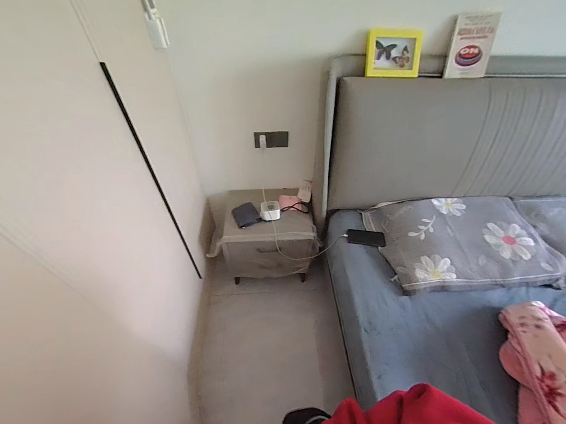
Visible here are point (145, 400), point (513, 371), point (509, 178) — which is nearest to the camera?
point (145, 400)

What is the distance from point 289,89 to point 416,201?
745mm

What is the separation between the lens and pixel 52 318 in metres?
0.450

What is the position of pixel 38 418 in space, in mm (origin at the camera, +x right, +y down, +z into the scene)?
(-387, 327, 383)

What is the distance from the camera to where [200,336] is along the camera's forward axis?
118.4 cm

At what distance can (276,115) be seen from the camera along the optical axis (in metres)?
1.144

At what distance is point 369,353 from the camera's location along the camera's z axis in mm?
784

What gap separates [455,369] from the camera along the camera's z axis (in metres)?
0.757

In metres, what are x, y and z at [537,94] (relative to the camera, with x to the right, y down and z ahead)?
(0.944, -0.435, 0.900)

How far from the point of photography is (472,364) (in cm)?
76.3

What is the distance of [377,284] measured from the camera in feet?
3.096

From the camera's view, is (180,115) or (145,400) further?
(180,115)

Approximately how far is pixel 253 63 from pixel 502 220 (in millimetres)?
1237

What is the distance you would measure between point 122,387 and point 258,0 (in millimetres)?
1256

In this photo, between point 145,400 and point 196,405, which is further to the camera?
point 196,405

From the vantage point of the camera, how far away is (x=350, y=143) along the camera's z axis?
1305 mm

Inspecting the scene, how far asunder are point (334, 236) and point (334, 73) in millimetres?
692

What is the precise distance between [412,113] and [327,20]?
20.22 inches

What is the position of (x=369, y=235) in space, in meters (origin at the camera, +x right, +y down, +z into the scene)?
(0.387, 0.105, 1.085)

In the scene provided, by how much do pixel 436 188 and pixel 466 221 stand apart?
0.645 ft

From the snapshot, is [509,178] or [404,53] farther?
[509,178]

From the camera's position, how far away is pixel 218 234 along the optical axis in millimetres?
1406

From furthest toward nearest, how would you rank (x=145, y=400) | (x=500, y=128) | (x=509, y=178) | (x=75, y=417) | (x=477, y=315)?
(x=509, y=178) > (x=500, y=128) > (x=477, y=315) > (x=145, y=400) > (x=75, y=417)
